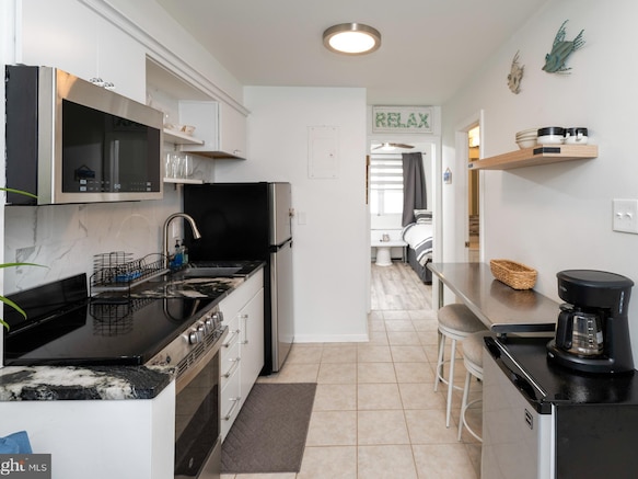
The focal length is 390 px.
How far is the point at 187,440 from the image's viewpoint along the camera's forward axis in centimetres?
142

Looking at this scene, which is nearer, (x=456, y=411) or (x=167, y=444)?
(x=167, y=444)

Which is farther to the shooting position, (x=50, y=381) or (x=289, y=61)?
(x=289, y=61)

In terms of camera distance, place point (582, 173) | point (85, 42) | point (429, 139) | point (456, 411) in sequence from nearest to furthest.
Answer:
point (85, 42), point (582, 173), point (456, 411), point (429, 139)

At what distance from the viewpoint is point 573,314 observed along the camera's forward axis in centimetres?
132

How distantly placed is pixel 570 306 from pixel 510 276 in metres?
0.80

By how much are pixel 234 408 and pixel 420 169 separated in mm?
6672

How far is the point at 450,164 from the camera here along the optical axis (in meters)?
4.03

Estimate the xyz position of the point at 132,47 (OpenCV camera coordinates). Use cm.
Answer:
(-82, -84, 174)

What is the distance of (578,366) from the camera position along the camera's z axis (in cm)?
128

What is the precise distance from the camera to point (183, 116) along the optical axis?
2901 mm

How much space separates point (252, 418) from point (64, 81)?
2.06 m

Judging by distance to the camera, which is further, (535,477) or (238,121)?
(238,121)

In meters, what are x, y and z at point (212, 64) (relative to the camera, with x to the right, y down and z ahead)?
(-0.77, -1.27, 2.87)

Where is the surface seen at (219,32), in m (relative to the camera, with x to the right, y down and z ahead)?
(-0.62, -1.29, 2.48)

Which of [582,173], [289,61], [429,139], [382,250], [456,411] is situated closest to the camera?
[582,173]

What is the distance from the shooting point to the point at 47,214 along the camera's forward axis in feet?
5.32

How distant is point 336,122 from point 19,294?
2.84 m

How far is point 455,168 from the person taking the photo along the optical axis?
3856 mm

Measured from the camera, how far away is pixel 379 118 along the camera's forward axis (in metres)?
4.27

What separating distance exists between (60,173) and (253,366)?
1.86m

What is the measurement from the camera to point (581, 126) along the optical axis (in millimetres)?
1736

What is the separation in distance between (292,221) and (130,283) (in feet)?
6.08
